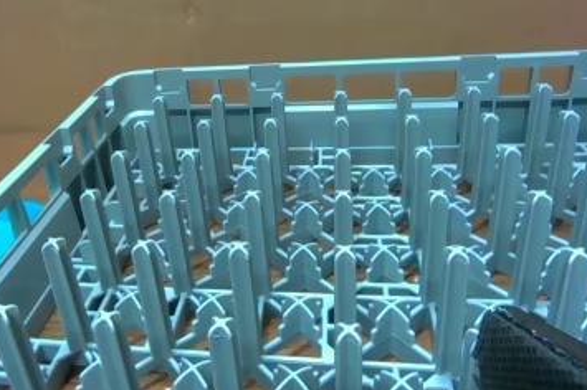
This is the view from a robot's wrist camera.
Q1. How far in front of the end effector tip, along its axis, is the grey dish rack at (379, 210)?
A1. Roughly 11.2 inches ahead of the tips.

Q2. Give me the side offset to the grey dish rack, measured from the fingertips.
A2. It's 4.6 inches right.

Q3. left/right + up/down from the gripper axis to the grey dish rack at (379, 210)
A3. It's 4.6 inches right and 6.1 inches down.

